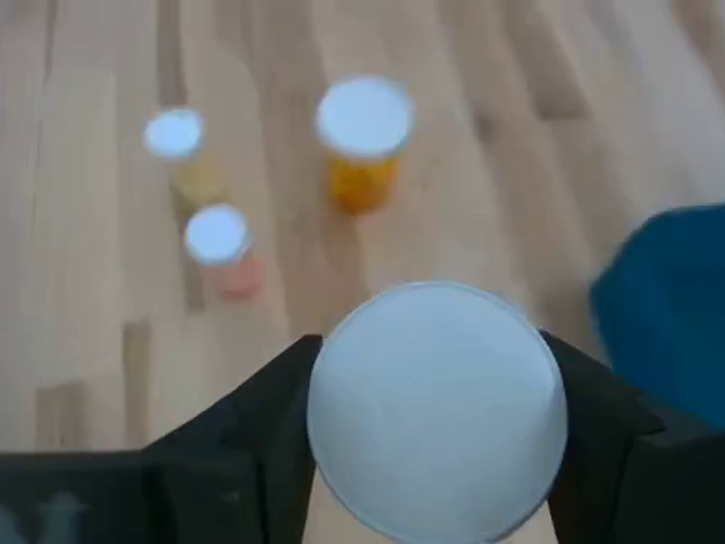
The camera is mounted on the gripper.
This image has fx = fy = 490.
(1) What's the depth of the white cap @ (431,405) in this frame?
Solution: 8.0 cm.
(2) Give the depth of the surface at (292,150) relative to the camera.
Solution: 30.2 cm.
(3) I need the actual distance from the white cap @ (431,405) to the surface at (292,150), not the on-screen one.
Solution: 24.8 cm.
